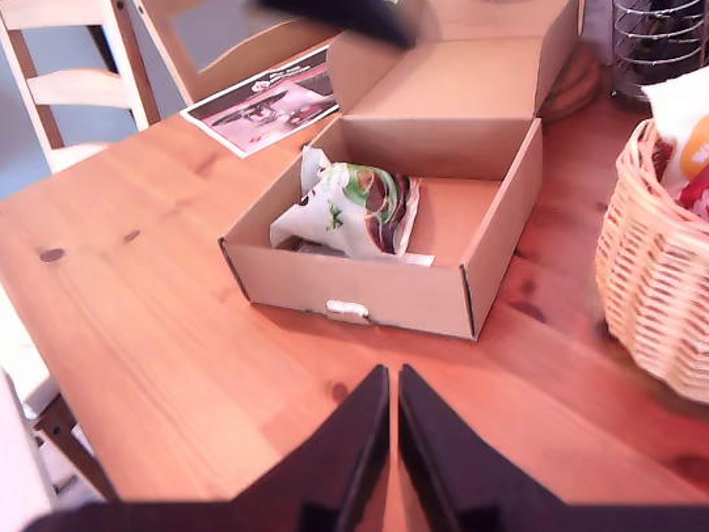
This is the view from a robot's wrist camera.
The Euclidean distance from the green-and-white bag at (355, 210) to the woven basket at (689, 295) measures two hundred fifty-six millimetres.
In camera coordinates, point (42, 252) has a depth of six hundred thirty-five millimetres.
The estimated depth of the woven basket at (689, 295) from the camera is two hundred sixty-four millimetres.
